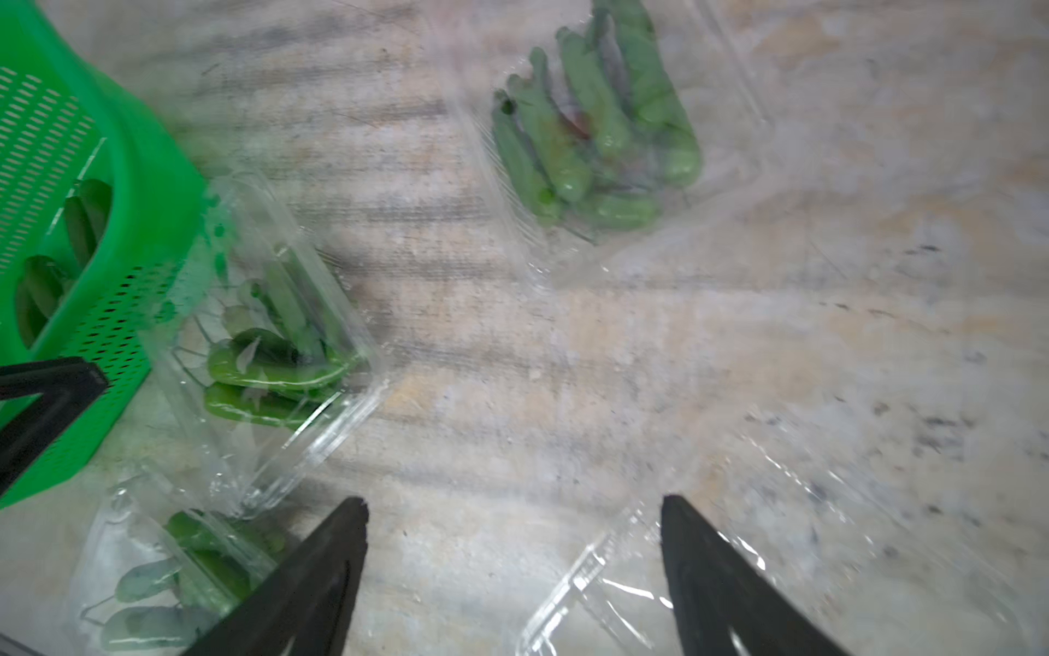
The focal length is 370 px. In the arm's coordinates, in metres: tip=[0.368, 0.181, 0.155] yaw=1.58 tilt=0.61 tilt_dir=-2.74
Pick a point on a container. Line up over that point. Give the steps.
Container: pixel (486, 35)
Going straight down, the gripper lands at: (572, 422)
Offset right in the image ≈ -0.059 m
Offset up in the image ≈ 0.254 m
Image right, in the arm's axes = (cos(yaw), sin(yaw)) = (cos(1.58), sin(1.58)) = (-0.009, 1.000)
Image up, in the arm's axes = (-sin(yaw), cos(yaw)) = (-1.000, -0.009)
Move = offset right × image right + offset up × image up = -0.059 × (-0.009, 1.000) + 0.254 × (-1.000, -0.009) = (-0.253, -0.061) m
New position = tip + move = (0.368, 0.181) + (-0.253, -0.061) = (0.115, 0.120) m
Distance to move = √((-0.253)² + (-0.061)²) = 0.260 m
Already lined up (within 0.02 m)? 0.260 ≥ 0.02, so no
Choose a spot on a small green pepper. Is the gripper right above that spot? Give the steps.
Small green pepper: pixel (563, 162)
Going straight down, the gripper lands at: (572, 422)
Offset right in the image ≈ 0.000 m
Offset up in the image ≈ 0.138 m
Image right, in the arm's axes = (cos(yaw), sin(yaw)) = (cos(1.58), sin(1.58)) = (-0.009, 1.000)
Image up, in the arm's axes = (-sin(yaw), cos(yaw)) = (-1.000, -0.009)
Move = offset right × image right + offset up × image up = 0.000 × (-0.009, 1.000) + 0.138 × (-1.000, -0.009) = (-0.138, -0.001) m
New position = tip + move = (0.368, 0.181) + (-0.138, -0.001) = (0.230, 0.180) m
Distance to move = √((-0.138)² + (-0.001)²) = 0.138 m
Lined up (within 0.02 m)? 0.138 ≥ 0.02, so no
